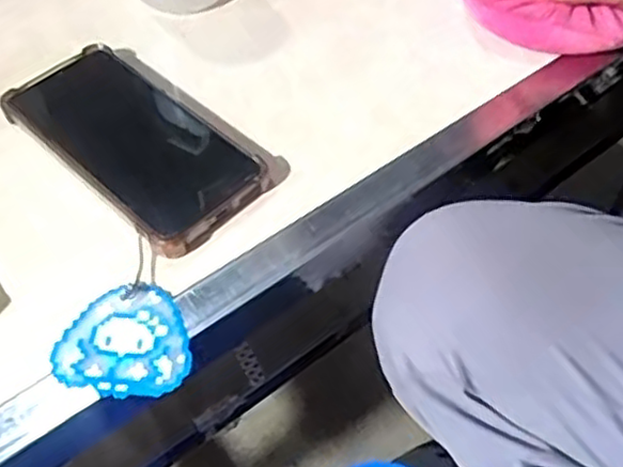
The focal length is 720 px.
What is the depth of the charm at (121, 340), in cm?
34.2
